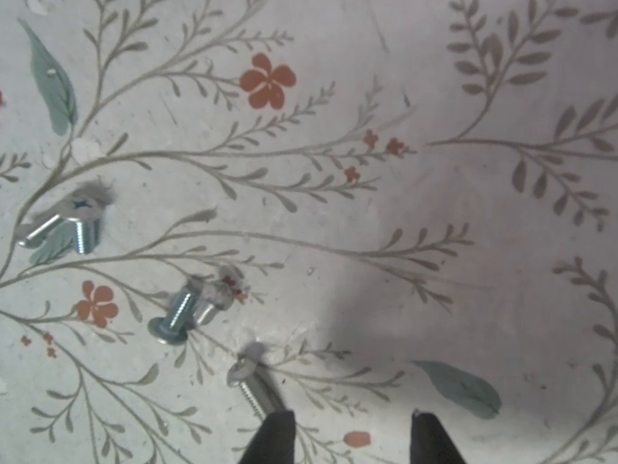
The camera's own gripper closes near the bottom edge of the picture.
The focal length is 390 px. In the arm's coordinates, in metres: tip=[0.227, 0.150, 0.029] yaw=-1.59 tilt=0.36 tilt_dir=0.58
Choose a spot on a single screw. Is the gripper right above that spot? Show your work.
Single screw: pixel (257, 387)
Going straight down, the gripper lands at: (366, 387)
Gap right in the picture ≈ -0.032 m
Gap up in the picture ≈ -0.001 m
Picture right, in the arm's axes = (cos(yaw), sin(yaw)) = (cos(-1.59), sin(-1.59)) = (-0.019, -1.000)
Picture up, in the arm's axes = (-sin(yaw), cos(yaw)) = (1.000, -0.019)
Move = gap right × picture right + gap up × picture up = -0.032 × (-0.019, -1.000) + (-0.001) × (1.000, -0.019) = (0.000, 0.032) m
New position = tip + move = (0.227, 0.150) + (0.000, 0.032) = (0.227, 0.182) m
Distance to move = √(0.000² + 0.032²) = 0.032 m
Lined up (within 0.02 m)? 0.032 ≥ 0.02, so no
